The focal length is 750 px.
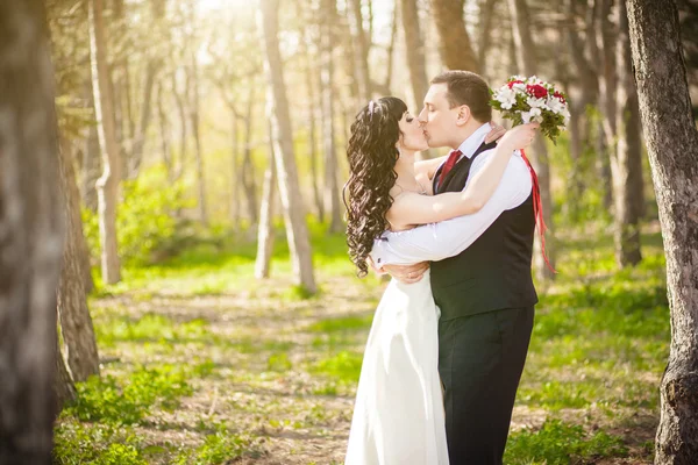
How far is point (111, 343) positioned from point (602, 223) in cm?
723

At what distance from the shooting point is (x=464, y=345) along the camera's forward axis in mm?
3924

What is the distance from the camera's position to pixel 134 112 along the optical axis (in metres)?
34.0

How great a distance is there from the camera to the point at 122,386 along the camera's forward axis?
7527 millimetres

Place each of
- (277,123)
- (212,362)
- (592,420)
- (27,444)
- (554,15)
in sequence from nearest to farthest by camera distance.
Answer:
(27,444), (592,420), (212,362), (277,123), (554,15)

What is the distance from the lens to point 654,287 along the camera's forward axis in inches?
423

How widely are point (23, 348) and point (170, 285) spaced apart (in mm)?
14938

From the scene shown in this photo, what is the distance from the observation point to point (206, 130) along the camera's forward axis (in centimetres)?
4697

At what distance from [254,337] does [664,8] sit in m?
8.42

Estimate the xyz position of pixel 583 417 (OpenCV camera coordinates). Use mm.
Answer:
(1983, 1570, 6320)

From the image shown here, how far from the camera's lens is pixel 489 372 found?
386 cm

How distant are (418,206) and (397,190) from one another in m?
0.23

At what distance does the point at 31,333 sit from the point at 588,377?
6067mm

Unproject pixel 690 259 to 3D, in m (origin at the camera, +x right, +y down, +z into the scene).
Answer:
(1.87, 0.15, 4.09)

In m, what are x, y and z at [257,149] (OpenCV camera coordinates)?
(-5.82, -5.30, 47.62)

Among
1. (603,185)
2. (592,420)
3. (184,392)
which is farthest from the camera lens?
(603,185)

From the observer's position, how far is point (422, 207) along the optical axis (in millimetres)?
3914

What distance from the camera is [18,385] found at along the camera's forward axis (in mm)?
2996

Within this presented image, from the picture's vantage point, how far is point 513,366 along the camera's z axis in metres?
3.95

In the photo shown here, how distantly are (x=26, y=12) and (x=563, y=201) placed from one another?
1033cm

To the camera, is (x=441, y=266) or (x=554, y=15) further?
(x=554, y=15)

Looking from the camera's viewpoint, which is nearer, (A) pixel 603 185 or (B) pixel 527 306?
(B) pixel 527 306
